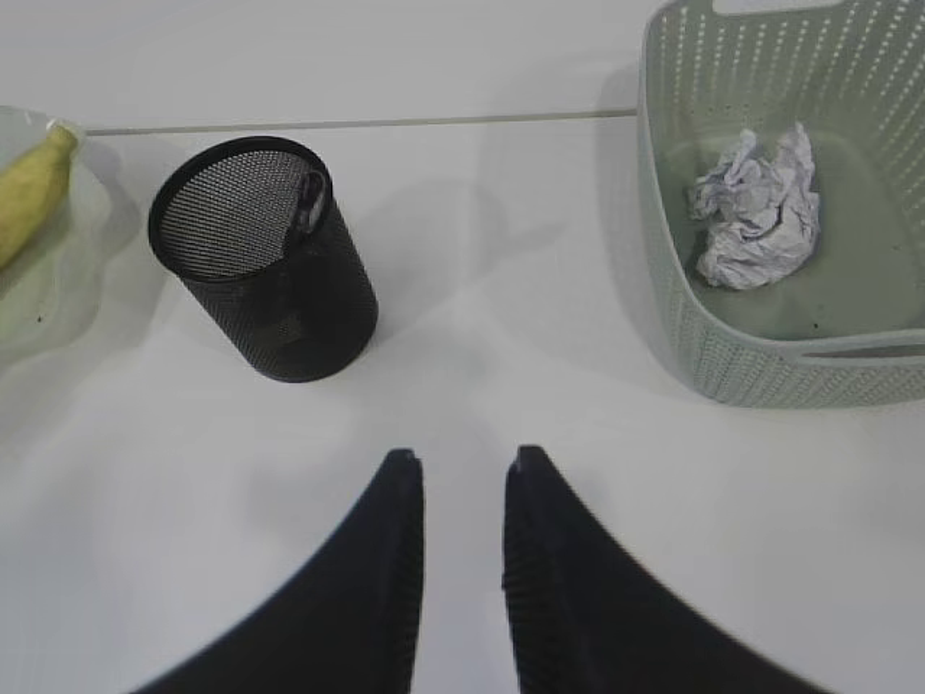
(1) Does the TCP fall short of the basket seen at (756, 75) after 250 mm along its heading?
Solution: yes
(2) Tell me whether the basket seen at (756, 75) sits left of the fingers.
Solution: no
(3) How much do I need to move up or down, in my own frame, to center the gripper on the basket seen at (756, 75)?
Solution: Estimate: 32 mm up.
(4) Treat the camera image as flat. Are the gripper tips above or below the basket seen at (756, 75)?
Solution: The gripper tips appear below the basket seen at (756, 75) in the camera image.
